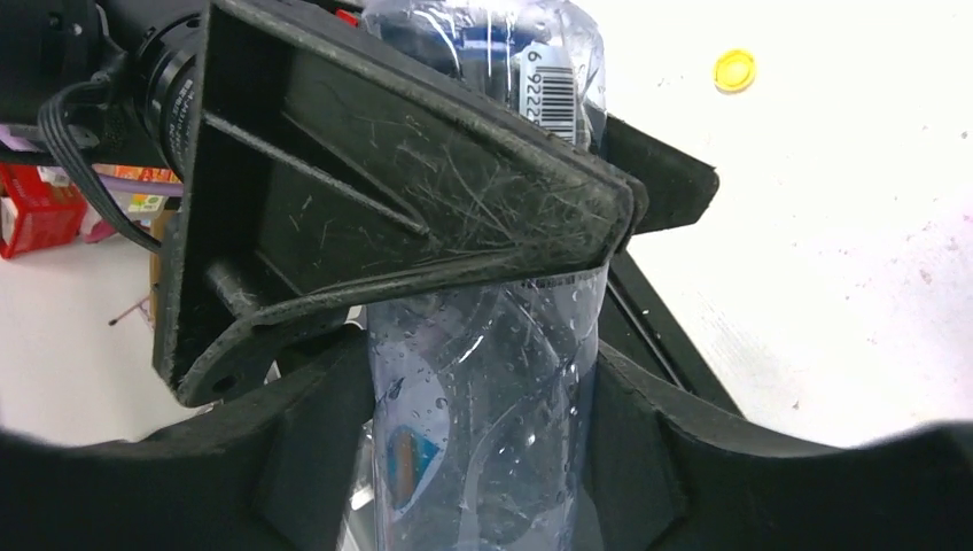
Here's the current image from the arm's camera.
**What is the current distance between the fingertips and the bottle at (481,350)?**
Close to 4.0 centimetres.

